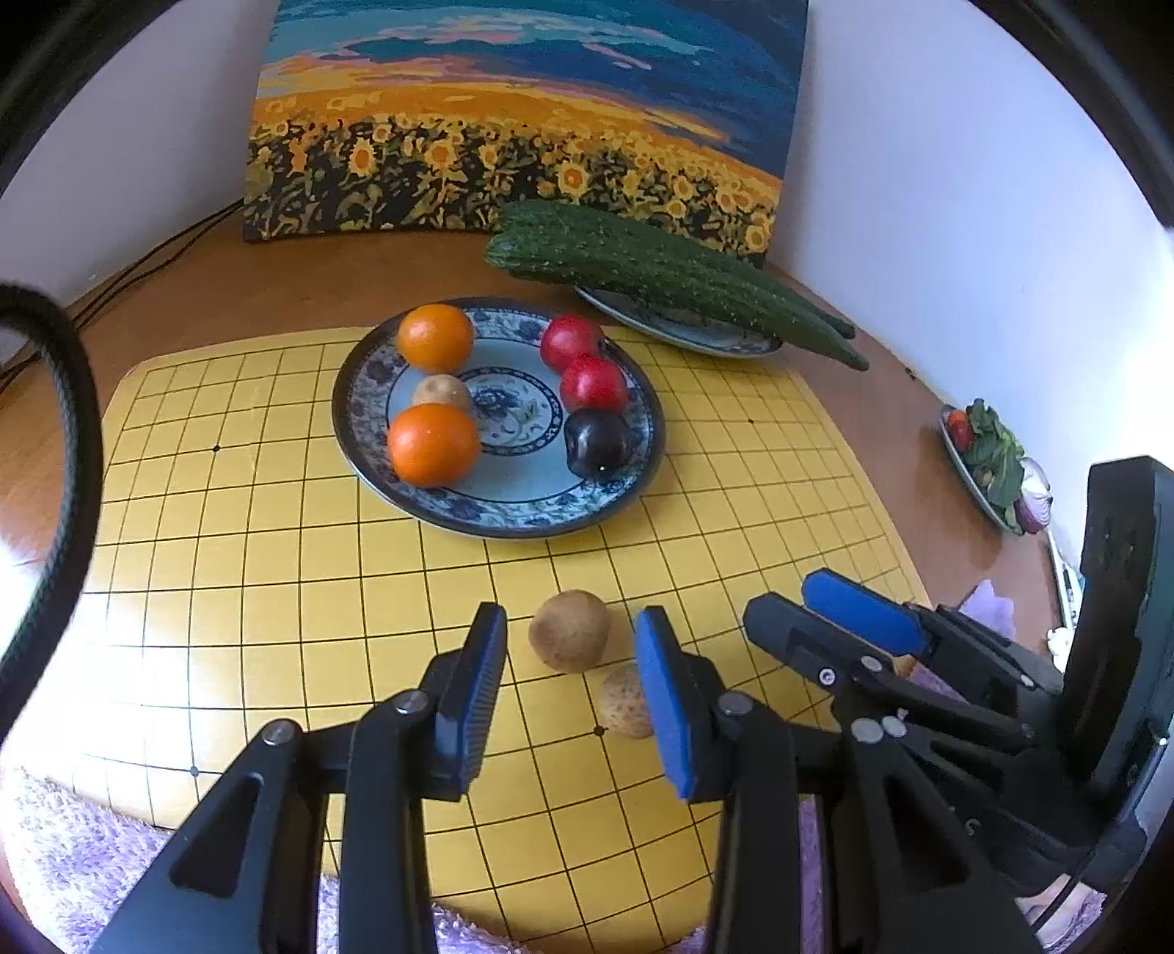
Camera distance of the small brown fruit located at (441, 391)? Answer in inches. Around 6.6 in
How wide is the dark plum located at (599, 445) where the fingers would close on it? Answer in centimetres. Around 2.8 cm
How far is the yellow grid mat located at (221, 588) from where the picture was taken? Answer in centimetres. Around 12.5 cm
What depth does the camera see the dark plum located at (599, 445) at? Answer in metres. Around 0.172 m
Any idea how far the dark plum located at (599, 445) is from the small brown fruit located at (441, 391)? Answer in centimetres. Around 6.5 cm
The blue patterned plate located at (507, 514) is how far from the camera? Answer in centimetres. Around 16.6 cm
